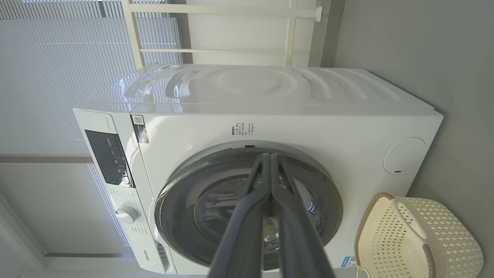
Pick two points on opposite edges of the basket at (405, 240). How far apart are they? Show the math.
Real size ≈ 28.1 cm
Edge pixels: (356, 240), (475, 240)
Size in pixels = 475 − 356 = 119 px
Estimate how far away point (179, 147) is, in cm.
45.8
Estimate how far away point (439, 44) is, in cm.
49.8
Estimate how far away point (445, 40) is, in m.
0.48
